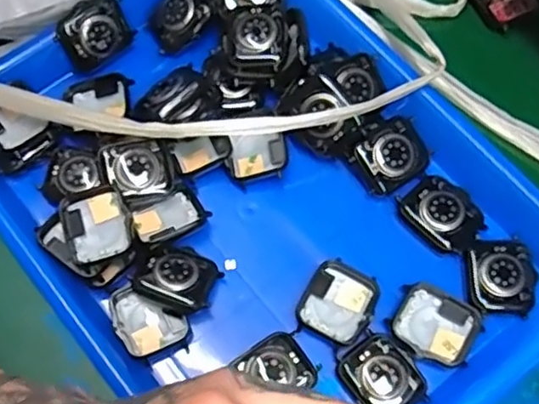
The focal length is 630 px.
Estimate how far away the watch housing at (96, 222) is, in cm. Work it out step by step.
Edge pixels: (65, 239), (130, 217)
Physical span ≈ 3.9 cm
Span in the image = √((130 − 65)² + (239 − 217)²) = 69 px
Depth = focal length × physical span ÷ span in the image = 630 × 3.9 ÷ 69 = 35.6 cm
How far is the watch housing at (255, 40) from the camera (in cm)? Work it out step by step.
Edge pixels: (255, 8), (255, 80)
Physical span ≈ 4.4 cm
Span in the image = 80 − 8 = 72 px
Depth = focal length × physical span ÷ span in the image = 630 × 4.4 ÷ 72 = 38.5 cm
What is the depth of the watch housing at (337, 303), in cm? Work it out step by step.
Edge pixels: (356, 270), (321, 336)
Physical span ≈ 4.2 cm
Span in the image = √((356 − 321)² + (336 − 270)²) = 75 px
Depth = focal length × physical span ÷ span in the image = 630 × 4.2 ÷ 75 = 35.3 cm
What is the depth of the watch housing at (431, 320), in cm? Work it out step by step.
Edge pixels: (398, 307), (472, 345)
Physical span ≈ 4.6 cm
Span in the image = √((472 − 398)² + (345 − 307)²) = 83 px
Depth = focal length × physical span ÷ span in the image = 630 × 4.6 ÷ 83 = 34.9 cm
